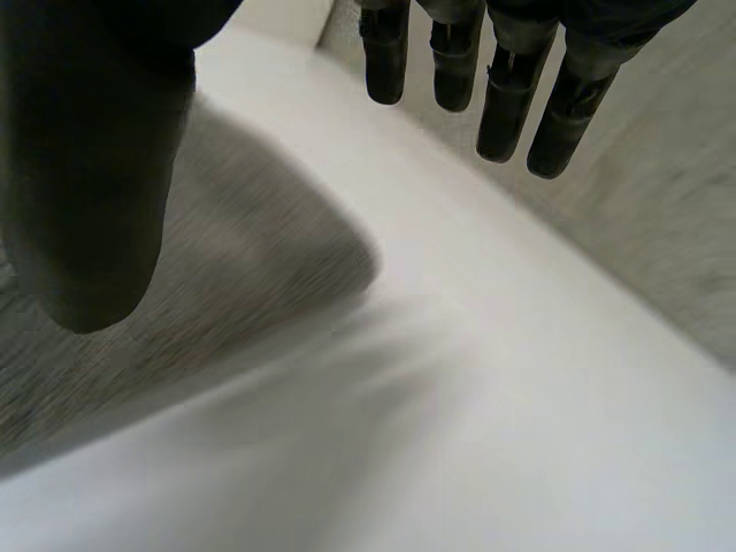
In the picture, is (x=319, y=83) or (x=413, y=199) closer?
(x=413, y=199)

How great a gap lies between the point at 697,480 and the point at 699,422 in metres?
0.082

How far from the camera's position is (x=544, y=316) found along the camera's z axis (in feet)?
1.504

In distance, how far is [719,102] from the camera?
517 mm

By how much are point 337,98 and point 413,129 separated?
5.41 inches

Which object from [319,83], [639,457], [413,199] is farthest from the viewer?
[319,83]

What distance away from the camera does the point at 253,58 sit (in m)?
0.660

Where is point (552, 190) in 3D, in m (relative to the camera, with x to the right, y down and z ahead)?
(0.272, -0.118, 0.652)

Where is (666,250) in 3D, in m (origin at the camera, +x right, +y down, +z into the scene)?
(0.384, -0.028, 0.570)

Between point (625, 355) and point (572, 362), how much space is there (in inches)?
3.75

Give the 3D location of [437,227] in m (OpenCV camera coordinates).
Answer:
(0.080, -0.049, 0.495)

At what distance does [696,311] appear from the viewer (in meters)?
0.557

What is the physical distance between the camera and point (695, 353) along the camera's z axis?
542mm

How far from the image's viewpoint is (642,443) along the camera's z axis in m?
0.377

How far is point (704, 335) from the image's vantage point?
0.554 meters

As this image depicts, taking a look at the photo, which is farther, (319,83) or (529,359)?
(319,83)

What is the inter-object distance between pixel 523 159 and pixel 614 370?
1.157 feet

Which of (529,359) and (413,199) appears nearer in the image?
(529,359)

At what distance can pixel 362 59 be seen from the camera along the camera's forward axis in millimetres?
839

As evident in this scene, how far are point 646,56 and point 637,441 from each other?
0.462m

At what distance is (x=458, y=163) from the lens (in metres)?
0.703

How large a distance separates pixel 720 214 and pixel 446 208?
1.056 feet

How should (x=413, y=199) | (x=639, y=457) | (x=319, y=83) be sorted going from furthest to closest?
(x=319, y=83)
(x=413, y=199)
(x=639, y=457)
